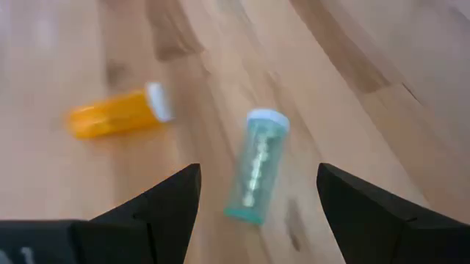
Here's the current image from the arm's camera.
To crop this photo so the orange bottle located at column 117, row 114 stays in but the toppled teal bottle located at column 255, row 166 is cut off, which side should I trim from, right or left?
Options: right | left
right
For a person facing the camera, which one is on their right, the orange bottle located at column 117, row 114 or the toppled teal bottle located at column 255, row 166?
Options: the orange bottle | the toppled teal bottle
the orange bottle
